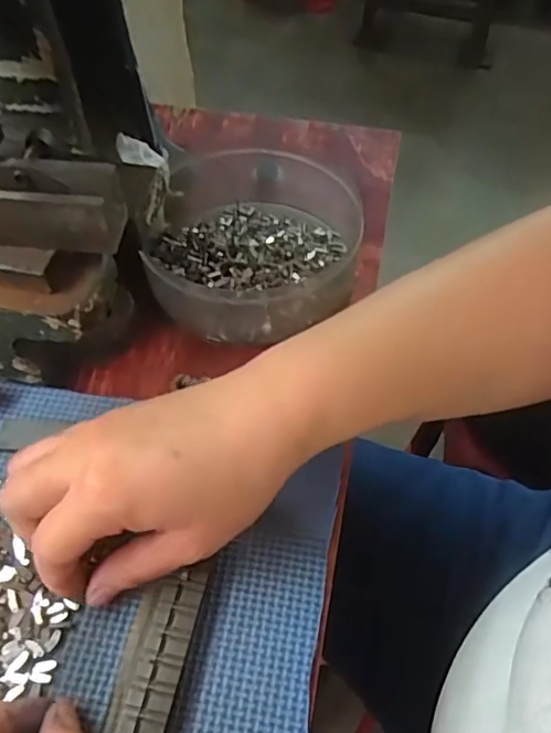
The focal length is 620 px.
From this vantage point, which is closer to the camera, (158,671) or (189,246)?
(158,671)

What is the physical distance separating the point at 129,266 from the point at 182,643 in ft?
0.743

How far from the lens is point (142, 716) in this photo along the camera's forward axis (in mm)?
236

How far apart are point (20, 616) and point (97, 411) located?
0.118 m

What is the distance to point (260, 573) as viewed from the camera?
0.932ft

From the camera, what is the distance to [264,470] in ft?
0.829

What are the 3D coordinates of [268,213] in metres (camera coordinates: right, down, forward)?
(-0.004, -0.103, 0.453)

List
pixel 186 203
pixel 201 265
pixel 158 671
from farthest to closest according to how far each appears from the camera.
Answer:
pixel 186 203, pixel 201 265, pixel 158 671

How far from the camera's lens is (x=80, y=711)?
24.7cm

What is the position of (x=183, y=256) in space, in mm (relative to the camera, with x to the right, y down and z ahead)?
(-59, -68, 417)

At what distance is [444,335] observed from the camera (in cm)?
30.2

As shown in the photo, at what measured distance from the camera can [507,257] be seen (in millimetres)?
309

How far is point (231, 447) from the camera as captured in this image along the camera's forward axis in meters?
0.246

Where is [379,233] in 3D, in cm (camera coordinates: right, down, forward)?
(7.4, -9.0, 45.0)

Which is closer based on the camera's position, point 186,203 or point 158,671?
point 158,671

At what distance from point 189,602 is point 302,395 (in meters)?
0.106

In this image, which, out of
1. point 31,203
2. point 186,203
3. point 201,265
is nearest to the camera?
point 31,203

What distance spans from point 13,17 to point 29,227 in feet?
0.413

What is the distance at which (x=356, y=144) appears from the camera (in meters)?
0.510

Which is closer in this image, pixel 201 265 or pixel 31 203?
pixel 31 203

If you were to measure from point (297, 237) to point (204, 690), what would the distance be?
0.954ft

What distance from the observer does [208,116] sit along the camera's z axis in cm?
53.7

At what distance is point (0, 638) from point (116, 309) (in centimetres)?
19.2
